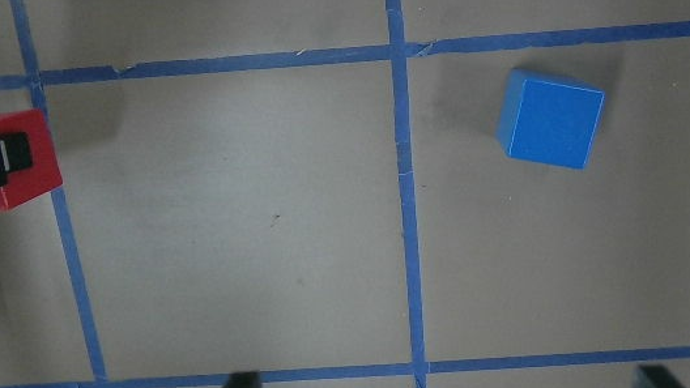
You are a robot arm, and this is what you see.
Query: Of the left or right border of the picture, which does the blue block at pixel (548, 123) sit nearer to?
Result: Right
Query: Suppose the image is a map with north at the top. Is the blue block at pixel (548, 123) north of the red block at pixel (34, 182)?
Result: Yes
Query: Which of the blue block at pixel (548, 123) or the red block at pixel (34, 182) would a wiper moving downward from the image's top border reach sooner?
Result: The blue block
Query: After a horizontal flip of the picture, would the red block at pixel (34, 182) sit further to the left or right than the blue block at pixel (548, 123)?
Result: Right
